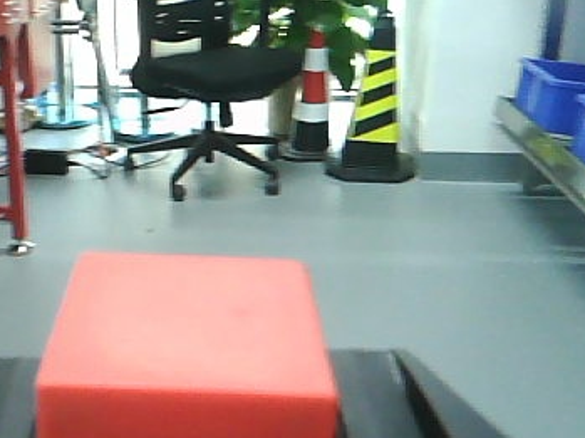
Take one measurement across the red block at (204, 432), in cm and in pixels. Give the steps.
Physical span ≈ 3.2 cm
Edge pixels: (38, 429), (333, 436)
Apparent span = √((333 − 38)² + (436 − 429)²) = 295 px
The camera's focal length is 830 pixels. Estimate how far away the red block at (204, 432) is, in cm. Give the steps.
Depth = focal length × physical span ÷ apparent span = 830 × 3.2 ÷ 295 = 9.0 cm
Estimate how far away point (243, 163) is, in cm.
332.6
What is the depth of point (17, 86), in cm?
255.3
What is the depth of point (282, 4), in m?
3.314
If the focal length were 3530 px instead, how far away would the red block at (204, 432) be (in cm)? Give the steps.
Depth = focal length × physical span ÷ apparent span = 3530 × 3.2 ÷ 295 = 38.3 cm
